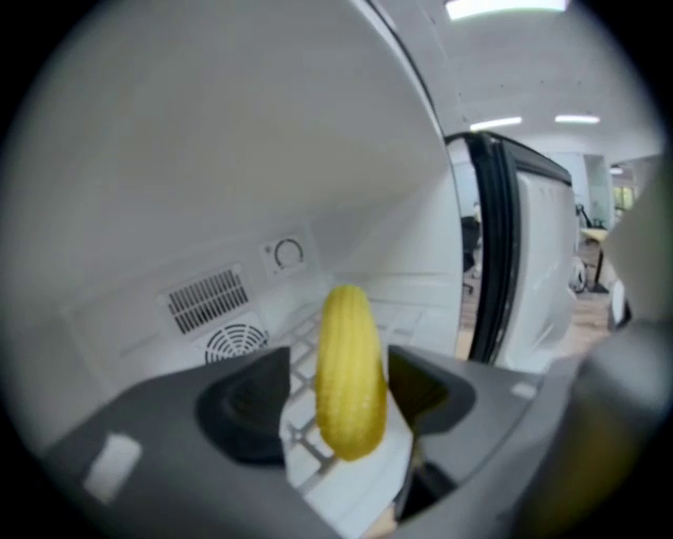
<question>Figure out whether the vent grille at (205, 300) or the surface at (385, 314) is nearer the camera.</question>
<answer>the vent grille at (205, 300)</answer>
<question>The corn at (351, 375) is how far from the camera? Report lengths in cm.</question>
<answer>about 6.5 cm</answer>
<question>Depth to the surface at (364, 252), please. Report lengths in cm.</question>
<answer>about 20.0 cm</answer>
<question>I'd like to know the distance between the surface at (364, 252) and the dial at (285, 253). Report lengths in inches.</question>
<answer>about 4.2 in</answer>
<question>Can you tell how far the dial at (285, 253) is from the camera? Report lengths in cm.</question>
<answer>about 21.3 cm</answer>
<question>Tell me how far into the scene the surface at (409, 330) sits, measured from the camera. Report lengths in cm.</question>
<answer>about 19.9 cm</answer>
